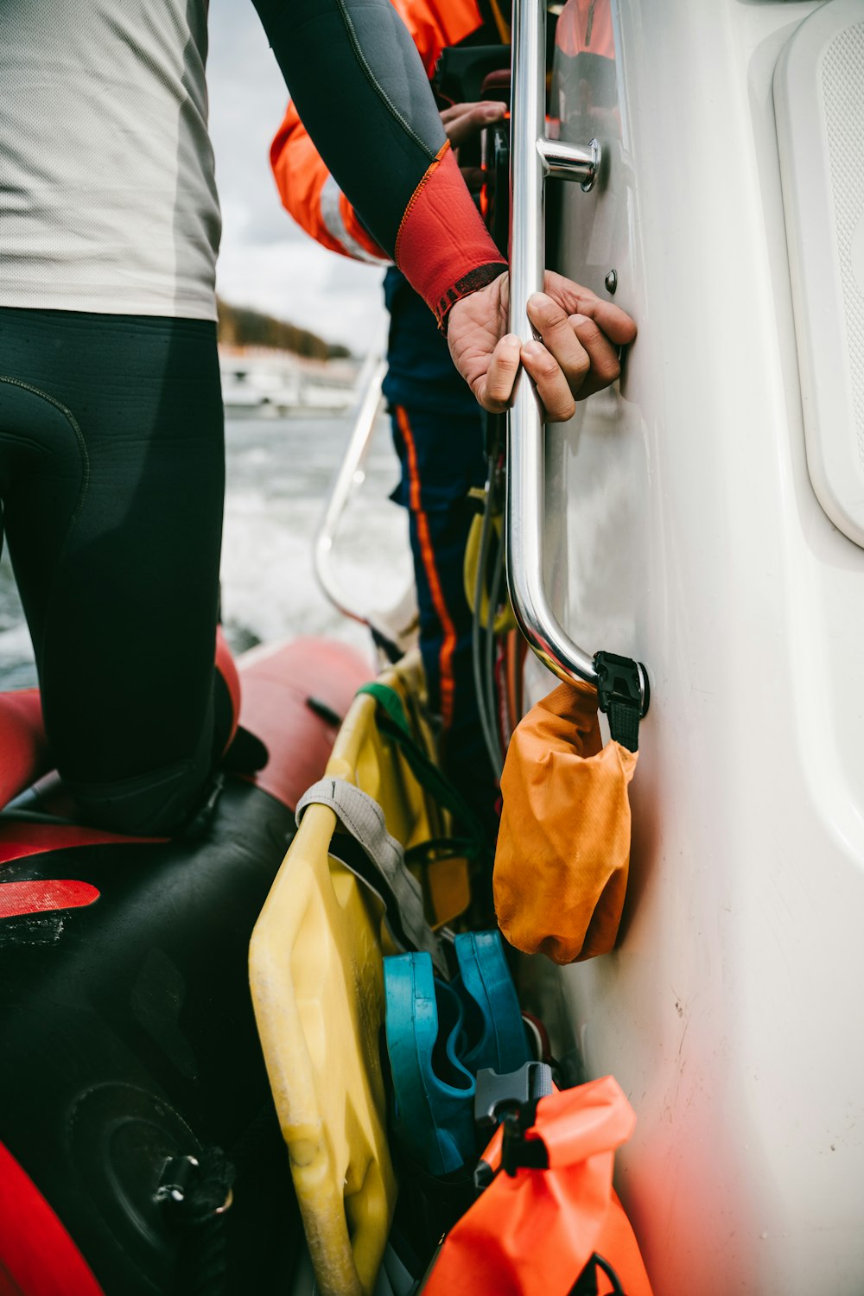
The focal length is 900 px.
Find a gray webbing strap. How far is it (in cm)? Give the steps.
Position in the image: (381, 860)
Edge pixels: (324, 778), (446, 975)
Size in pixels = √((446 − 324)² + (975 − 778)²) = 232 px
Actual size ≈ 22.0 cm
Distance = focal length × actual size / size in pixels = 900 × 22.0 / 232 = 85.3 cm
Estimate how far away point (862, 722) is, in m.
0.56
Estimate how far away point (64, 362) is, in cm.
72.6
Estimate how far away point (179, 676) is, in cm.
83.6
